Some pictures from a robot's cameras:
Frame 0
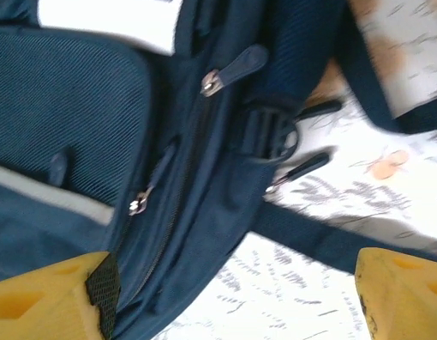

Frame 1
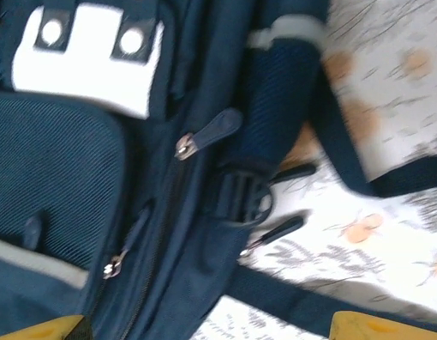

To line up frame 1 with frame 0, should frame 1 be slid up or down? Up
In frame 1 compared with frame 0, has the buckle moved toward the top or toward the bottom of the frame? Toward the bottom
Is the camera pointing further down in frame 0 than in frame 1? Yes
